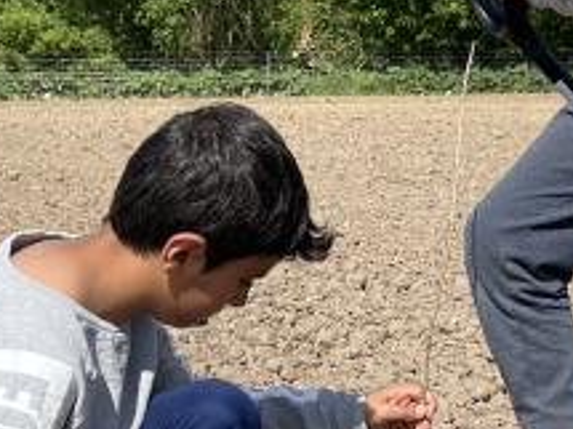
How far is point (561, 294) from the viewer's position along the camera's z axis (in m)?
3.15

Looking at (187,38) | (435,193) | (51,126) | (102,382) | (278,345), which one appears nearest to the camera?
(102,382)

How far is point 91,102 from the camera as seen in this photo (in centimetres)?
2566

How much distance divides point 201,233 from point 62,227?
19.5 ft

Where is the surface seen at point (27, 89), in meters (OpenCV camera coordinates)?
(-4.70, -2.30, 27.08)

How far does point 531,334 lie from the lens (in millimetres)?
3129

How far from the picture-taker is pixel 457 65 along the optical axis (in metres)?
32.4

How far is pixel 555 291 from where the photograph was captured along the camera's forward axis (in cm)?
313

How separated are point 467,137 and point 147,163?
46.7ft

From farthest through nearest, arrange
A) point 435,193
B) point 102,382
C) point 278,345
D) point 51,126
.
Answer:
point 51,126 → point 435,193 → point 278,345 → point 102,382

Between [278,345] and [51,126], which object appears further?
[51,126]

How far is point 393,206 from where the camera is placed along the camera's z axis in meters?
9.06

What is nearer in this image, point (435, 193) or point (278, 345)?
point (278, 345)

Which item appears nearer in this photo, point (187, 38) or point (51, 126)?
point (51, 126)

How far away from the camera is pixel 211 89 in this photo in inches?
1136

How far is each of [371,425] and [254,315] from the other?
8.93 ft

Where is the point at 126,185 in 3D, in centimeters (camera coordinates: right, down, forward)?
(-25, -5, 234)

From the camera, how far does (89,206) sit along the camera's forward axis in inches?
364

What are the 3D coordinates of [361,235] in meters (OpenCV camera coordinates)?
(0.40, 0.11, 7.78)

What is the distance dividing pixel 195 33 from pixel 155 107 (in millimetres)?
17174

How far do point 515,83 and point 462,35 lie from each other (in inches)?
343

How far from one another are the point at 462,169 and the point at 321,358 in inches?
274

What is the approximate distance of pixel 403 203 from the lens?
30.2 feet
